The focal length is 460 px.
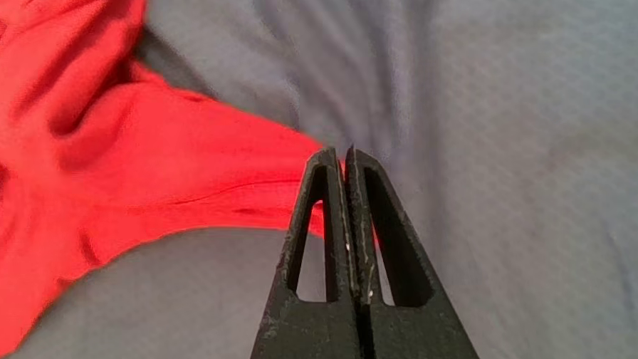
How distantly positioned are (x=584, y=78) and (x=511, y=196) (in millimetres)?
73

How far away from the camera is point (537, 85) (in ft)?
0.838

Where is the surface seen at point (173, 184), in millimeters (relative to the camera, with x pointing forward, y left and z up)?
(275, 89, -3)

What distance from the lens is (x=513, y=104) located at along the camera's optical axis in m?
0.258

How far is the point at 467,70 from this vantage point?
26.5 centimetres

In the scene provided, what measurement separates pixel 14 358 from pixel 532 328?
36.1cm

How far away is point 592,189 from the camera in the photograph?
0.813 feet

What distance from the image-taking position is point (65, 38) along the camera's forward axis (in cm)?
27.2

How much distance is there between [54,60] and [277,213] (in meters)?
0.165

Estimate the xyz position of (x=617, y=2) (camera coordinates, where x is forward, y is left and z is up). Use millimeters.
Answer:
(247, -159, 94)

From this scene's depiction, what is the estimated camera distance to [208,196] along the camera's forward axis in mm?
275

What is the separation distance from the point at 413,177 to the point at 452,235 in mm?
40

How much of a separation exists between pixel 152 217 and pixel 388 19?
192mm

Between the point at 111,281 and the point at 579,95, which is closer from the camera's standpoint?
the point at 579,95

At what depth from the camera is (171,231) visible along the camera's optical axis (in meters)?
0.291

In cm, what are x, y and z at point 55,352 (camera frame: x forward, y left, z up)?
(32.8, 19.4, -12.7)

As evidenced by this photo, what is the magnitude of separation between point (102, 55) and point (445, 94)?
0.213 metres

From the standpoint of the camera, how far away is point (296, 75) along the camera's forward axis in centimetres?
29.0

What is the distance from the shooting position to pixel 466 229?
0.262 metres

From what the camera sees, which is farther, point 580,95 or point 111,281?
point 111,281
